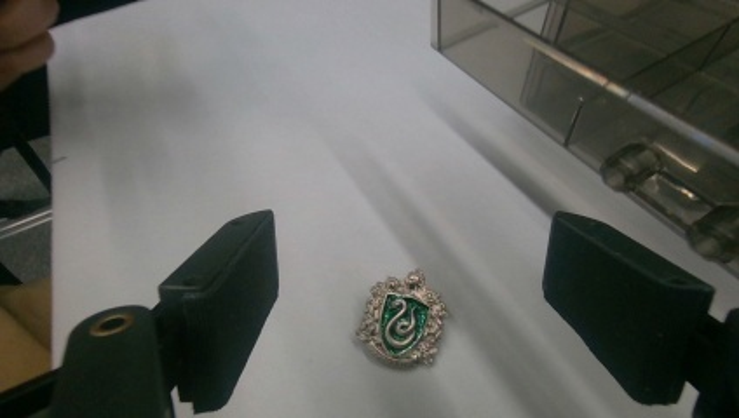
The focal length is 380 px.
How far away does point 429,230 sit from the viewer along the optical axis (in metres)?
0.19

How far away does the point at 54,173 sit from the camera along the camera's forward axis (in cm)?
23.5

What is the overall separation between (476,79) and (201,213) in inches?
6.14

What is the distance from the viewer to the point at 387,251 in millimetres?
185

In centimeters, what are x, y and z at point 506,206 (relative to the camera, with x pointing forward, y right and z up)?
(19.7, 7.1, 0.1)

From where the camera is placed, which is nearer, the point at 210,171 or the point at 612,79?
the point at 612,79

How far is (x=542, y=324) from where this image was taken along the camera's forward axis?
0.16 meters

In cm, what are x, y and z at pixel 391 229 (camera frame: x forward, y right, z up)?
(19.3, 1.1, -1.0)

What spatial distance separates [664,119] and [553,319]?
96 millimetres

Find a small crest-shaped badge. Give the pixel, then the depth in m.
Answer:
(401, 317), 0.154 m

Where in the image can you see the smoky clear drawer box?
(612, 79)

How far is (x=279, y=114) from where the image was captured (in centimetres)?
25.6

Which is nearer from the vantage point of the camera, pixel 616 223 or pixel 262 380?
pixel 262 380

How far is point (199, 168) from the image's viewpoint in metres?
0.23

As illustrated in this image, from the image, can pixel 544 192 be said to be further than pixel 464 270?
Yes

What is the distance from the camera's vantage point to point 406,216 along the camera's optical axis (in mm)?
197

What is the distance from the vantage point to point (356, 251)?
18.6 centimetres

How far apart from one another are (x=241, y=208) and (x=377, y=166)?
80 millimetres

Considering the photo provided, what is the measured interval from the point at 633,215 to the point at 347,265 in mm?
145
